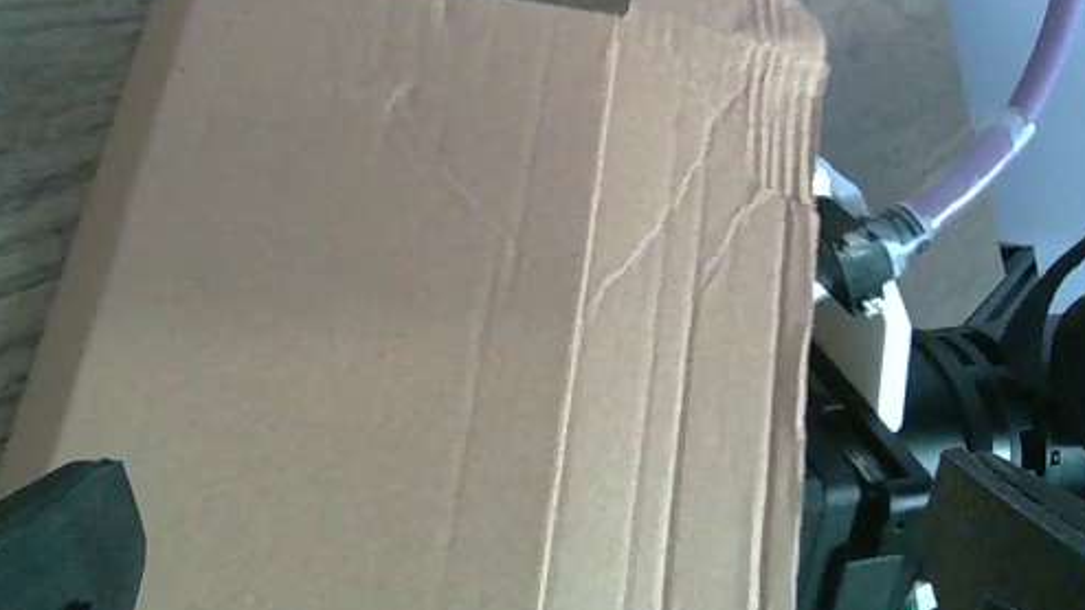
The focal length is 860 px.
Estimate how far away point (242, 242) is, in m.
0.17
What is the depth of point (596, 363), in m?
0.17
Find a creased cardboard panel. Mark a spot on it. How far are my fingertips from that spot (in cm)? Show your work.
Where the fingertips would meet: at (532, 507), depth: about 9.5 cm
Creased cardboard panel: at (431, 319), depth: about 16.5 cm
Forward = object depth - fingertip depth = 16.5 - 9.5 = 7.0 cm
Right of the fingertips: about -1.9 cm
Down from the fingertips: about -1.1 cm
Straight-line distance = sqrt(forward^2 + right^2 + down^2) = sqrt(7.0^2 + (-1.9)^2 + (-1.1)^2) = 7.3 cm
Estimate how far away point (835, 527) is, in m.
0.20
